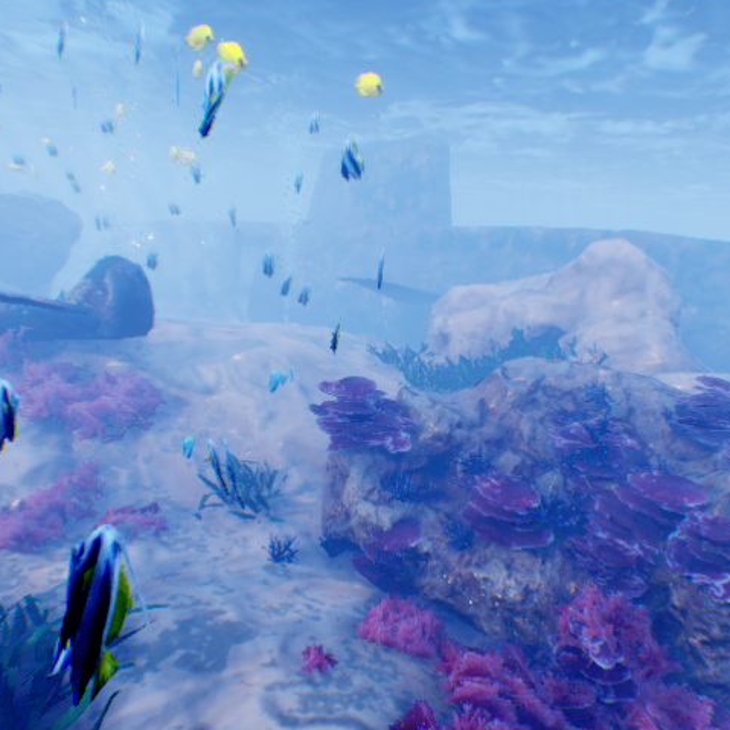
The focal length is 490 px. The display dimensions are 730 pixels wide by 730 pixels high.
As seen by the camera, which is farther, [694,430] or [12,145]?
[12,145]

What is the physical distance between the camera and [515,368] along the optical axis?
10.1 m

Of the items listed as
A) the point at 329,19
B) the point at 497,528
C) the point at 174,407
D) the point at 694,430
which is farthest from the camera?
the point at 329,19

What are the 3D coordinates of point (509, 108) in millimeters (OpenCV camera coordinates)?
(7704, -13357, 26486)

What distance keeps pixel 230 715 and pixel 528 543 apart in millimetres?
4120

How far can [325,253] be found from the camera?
92.8ft

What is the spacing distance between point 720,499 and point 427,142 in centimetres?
2491

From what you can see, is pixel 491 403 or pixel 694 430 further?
pixel 491 403

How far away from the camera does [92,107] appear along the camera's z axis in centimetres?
3691

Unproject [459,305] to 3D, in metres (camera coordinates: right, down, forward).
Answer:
(3.44, -2.07, 17.58)

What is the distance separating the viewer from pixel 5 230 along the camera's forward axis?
2316cm

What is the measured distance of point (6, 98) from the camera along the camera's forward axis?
36.9 metres

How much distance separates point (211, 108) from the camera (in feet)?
11.1

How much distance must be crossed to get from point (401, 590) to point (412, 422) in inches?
116

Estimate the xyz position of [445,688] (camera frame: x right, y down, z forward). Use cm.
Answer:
(89, 354, 504)

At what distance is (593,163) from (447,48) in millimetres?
23012

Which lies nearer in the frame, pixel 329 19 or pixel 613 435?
pixel 613 435

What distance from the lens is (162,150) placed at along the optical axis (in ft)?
175

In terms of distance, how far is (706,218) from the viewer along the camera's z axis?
63.3 m

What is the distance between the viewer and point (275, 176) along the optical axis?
214 feet

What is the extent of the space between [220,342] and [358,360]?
4016mm

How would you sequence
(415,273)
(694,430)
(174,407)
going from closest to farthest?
1. (694,430)
2. (174,407)
3. (415,273)

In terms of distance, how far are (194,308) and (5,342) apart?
66.9 ft
